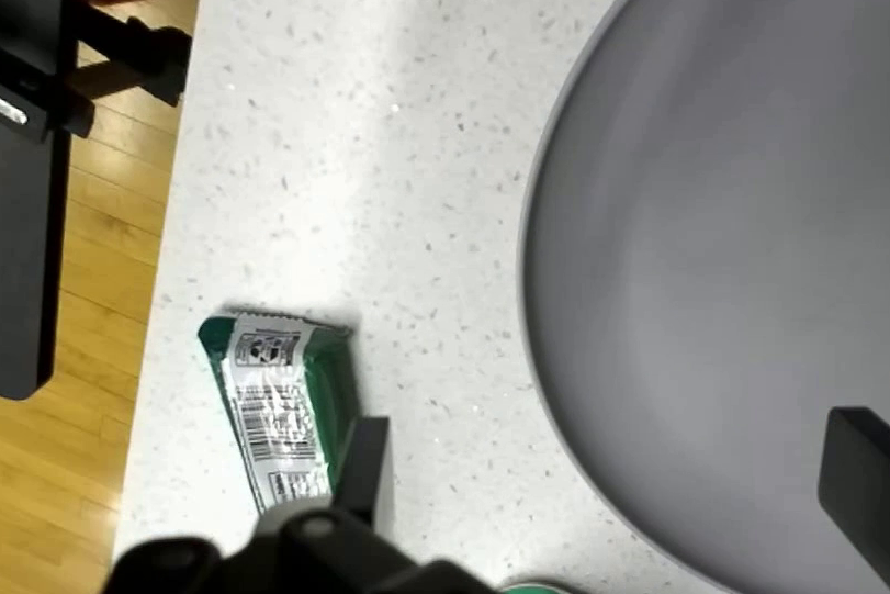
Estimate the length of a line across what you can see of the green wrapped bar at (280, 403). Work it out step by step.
True span ~ 4.8 cm
Edges: (231, 420), (354, 378)
Span in pixels = sqrt((354 - 231)**2 + (420 - 378)**2) = 130 px
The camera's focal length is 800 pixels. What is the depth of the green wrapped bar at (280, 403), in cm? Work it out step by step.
Distance from the camera = focal length * true span / span in pixels = 800 * 4.8 / 130 = 29.5 cm
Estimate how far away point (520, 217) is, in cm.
25.9
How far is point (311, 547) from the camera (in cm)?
11.1
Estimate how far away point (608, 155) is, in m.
0.25
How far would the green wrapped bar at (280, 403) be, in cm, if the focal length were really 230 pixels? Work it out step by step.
Distance from the camera = focal length * true span / span in pixels = 230 * 4.8 / 130 = 8.5 cm
